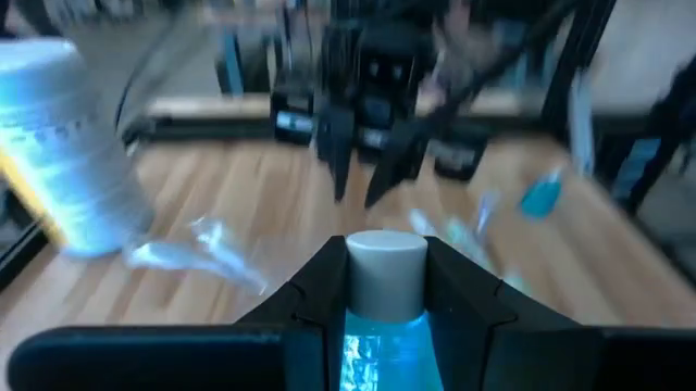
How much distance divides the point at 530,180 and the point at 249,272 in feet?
1.40

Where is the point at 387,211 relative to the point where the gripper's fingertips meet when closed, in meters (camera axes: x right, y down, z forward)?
(0.040, -0.002, 0.370)

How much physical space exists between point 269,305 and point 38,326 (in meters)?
0.41

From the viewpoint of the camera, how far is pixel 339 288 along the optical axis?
7.6 cm

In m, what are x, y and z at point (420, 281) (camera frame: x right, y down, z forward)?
(0.019, 0.023, 0.096)

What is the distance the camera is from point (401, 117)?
0.943 feet

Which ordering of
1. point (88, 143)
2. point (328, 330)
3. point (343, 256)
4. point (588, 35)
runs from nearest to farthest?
point (328, 330) → point (343, 256) → point (88, 143) → point (588, 35)

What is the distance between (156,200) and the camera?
49.8 centimetres

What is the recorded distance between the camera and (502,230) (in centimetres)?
44.7

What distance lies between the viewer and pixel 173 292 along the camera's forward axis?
373 mm

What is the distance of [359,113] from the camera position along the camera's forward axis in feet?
0.96

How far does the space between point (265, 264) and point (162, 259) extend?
0.12 meters

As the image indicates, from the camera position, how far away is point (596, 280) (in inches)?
15.05

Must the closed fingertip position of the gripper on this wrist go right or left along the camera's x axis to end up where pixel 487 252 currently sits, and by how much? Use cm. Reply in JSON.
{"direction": "right", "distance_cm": 15.3}

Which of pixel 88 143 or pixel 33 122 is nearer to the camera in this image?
pixel 33 122

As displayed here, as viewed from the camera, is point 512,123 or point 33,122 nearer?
point 33,122

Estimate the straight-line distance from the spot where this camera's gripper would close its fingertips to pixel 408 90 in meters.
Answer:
0.20

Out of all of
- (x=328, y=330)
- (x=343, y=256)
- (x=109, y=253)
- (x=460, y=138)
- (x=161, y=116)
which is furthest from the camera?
(x=161, y=116)

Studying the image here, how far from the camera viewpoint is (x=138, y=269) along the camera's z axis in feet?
1.30

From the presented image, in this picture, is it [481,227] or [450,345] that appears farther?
[481,227]

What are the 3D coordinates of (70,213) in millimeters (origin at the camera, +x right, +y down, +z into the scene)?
(-292, 15, 362)

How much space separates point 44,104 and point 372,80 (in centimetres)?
28.6

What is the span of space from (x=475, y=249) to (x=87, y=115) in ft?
1.42

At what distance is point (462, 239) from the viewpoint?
0.43 m

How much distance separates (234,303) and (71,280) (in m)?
0.19

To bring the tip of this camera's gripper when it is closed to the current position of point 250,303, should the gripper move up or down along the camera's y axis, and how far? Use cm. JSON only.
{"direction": "down", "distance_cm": 8.9}

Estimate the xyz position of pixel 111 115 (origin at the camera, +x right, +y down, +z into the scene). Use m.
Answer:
(-0.250, -0.087, 0.364)
